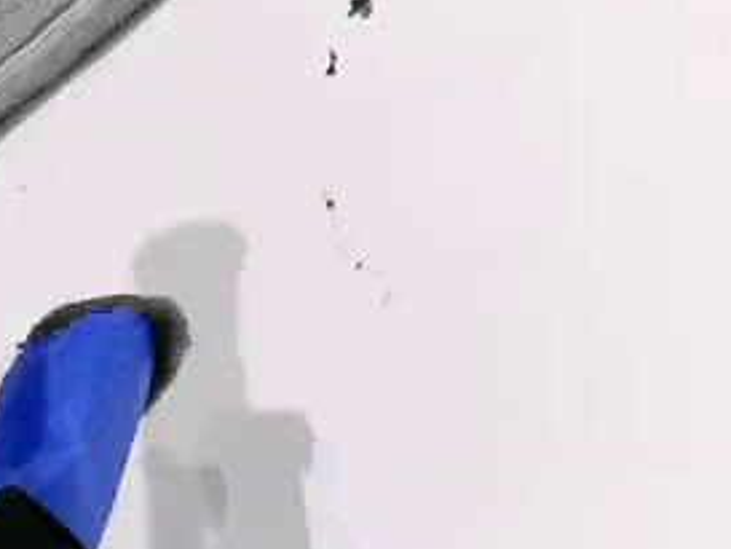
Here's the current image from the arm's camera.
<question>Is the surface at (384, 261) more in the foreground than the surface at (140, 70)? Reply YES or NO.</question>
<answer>YES</answer>
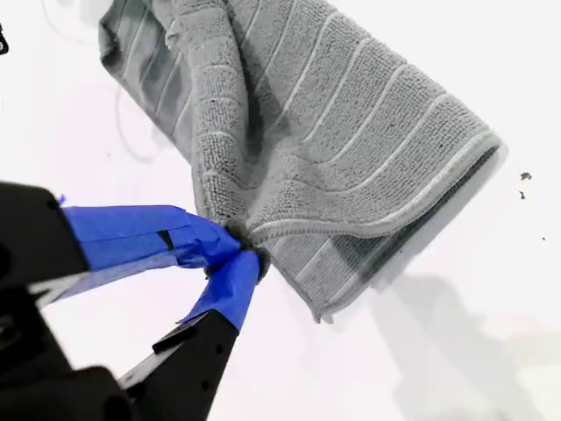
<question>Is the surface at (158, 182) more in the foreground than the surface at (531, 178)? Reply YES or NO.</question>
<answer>NO</answer>
